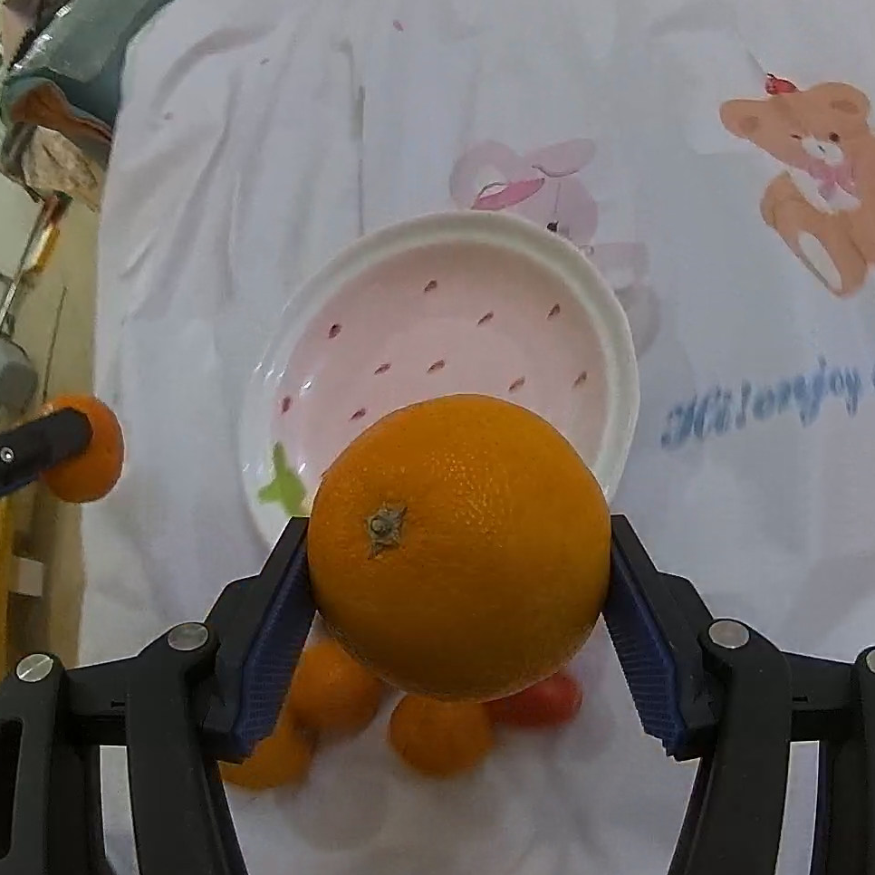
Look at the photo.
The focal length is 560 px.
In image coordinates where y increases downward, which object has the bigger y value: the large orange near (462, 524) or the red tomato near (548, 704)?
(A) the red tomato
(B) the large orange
(A) the red tomato

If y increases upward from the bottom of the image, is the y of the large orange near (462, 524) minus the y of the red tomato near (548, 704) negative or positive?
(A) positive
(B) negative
(A) positive

